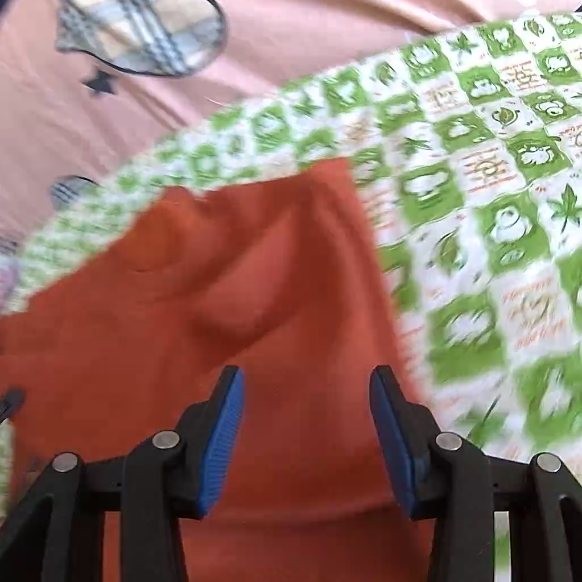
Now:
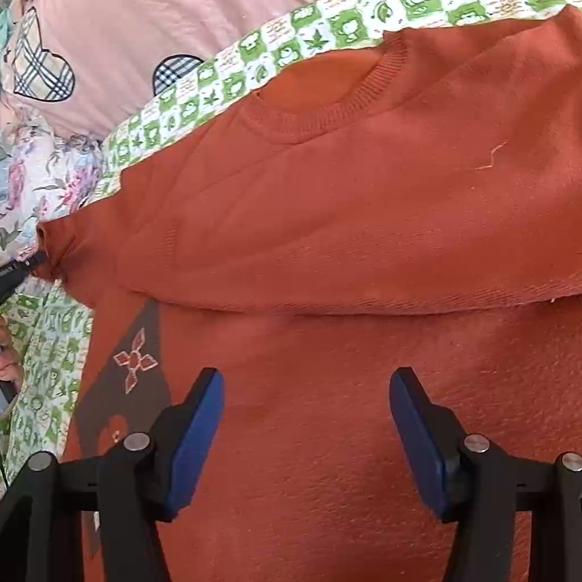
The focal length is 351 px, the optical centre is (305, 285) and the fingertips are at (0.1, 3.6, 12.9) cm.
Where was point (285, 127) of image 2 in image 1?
[138, 283]
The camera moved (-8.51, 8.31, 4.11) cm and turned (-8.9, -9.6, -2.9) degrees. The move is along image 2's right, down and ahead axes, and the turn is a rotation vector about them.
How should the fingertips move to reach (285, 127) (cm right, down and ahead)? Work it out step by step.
Match in image 1: (138, 283)
Lens distortion: too large to triangulate
Depth ≈ 27.9 cm
Right of the camera ≈ -1.7 cm
Down from the camera ≈ -13.5 cm
Offset = (right, down, depth) - fingertips = (-1.7, -13.5, 27.9) - (0.1, 3.6, 12.9) = (-1.8, -17.1, 15.0) cm
Between the fingers? no
